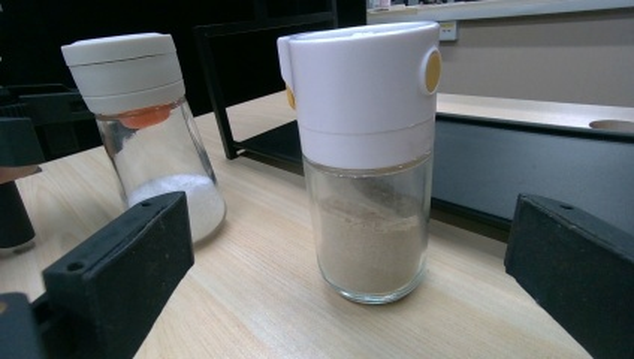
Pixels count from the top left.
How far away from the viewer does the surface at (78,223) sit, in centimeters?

Close to 29 centimeters.

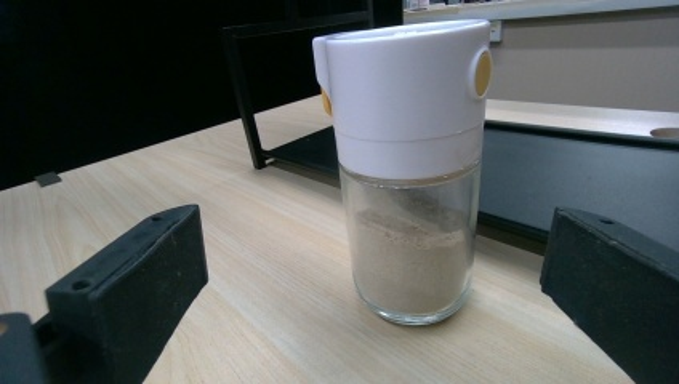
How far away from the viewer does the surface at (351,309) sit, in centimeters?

Close to 19 centimeters.

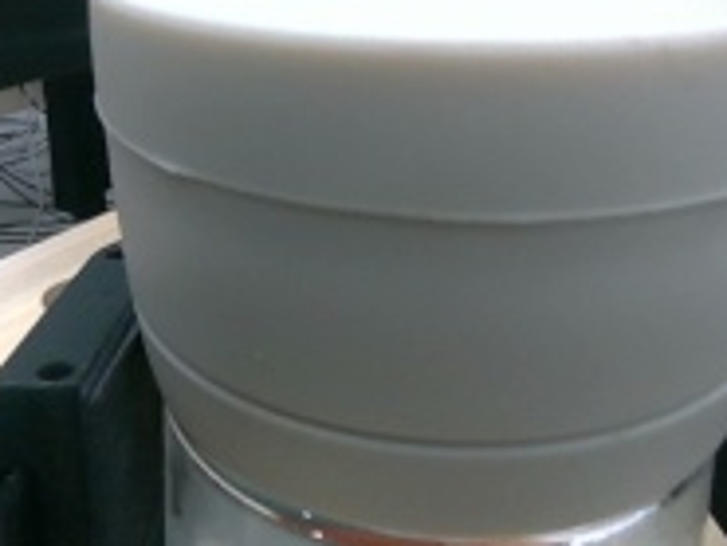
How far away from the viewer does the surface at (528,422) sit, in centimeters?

Close to 6 centimeters.

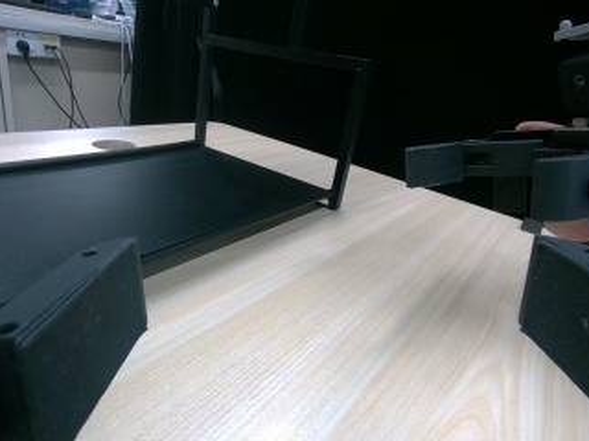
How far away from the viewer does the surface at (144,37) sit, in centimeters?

Close to 132 centimeters.

